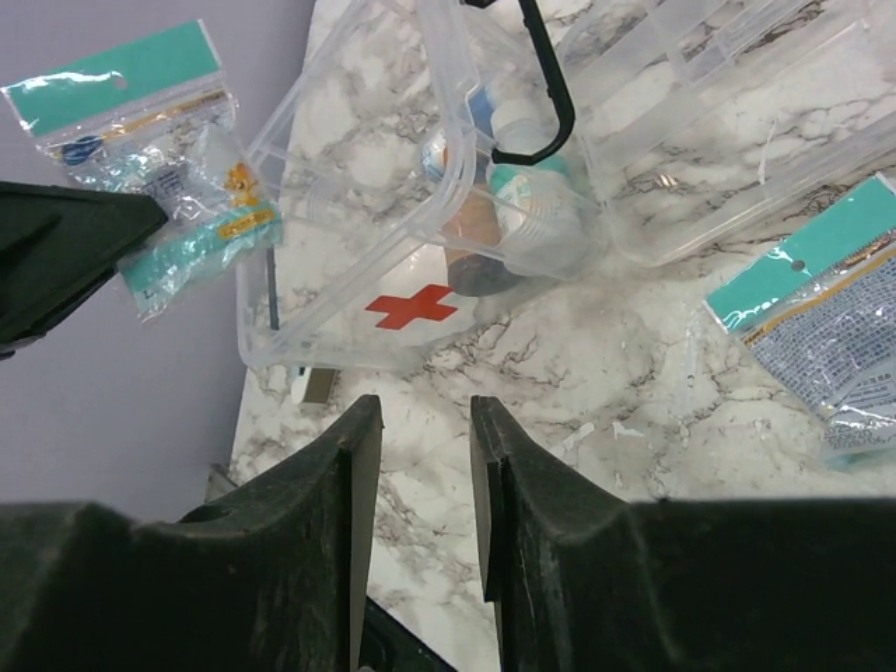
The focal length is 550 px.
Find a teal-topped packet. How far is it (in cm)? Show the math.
Location: (135, 118)
Edge pixels: (100, 54), (223, 271)
Span in pixels = √((223 - 100)² + (271 - 54)²) = 249 px
Real span ≈ 9.4 cm
Depth = focal length × real span / span in pixels = 550 × 9.4 / 249 = 20.8 cm
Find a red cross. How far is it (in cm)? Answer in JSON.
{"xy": [424, 307], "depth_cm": 32.6}
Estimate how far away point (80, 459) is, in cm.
57.7
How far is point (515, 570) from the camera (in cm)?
6.9
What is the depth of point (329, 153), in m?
0.564
